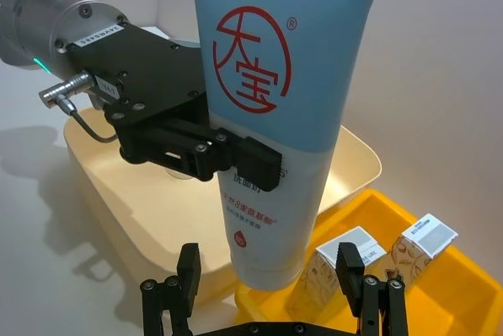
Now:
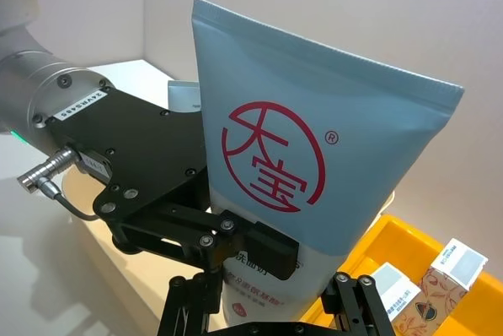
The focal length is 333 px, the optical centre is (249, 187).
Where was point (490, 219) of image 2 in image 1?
[470, 202]
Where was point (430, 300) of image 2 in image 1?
[398, 268]
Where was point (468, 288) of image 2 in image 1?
[432, 256]
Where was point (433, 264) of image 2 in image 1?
[404, 233]
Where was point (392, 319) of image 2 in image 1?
hidden
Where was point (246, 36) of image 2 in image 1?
out of view
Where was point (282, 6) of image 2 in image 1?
out of view
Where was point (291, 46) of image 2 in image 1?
out of view
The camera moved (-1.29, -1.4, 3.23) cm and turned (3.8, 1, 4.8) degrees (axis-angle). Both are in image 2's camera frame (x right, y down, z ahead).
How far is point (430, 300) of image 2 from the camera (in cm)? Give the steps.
Same point in image 1: (398, 268)
Lens distortion: small
With the camera's turn undone = (398, 268) rotated by (-3.8, -1, -4.8) degrees = (401, 278)
Shift in x = 401 - 430 = -29 px
Pixels from centre = 401 - 249 = 152 px
Depth = (focal length * move right - pixels from centre * move ahead) / shift = (333 * (-1.29) - 152 * 3.23) / (-29) = (-429.57 - 490.96) / (-29) = -920.53 / (-29) = 31.7 cm
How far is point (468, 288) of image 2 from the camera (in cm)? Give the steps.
Same point in image 1: (432, 256)
Lens distortion: small
With the camera's turn undone = (432, 256) rotated by (-3.8, -1, -4.8) degrees = (433, 263)
Shift in x = 433 - 468 = -35 px
Pixels from centre = 433 - 249 = 184 px
Depth = (focal length * move right - pixels from centre * move ahead) / shift = (333 * (-1.29) - 184 * 3.23) / (-35) = (-429.57 - 594.32) / (-35) = -1023.89 / (-35) = 29.3 cm
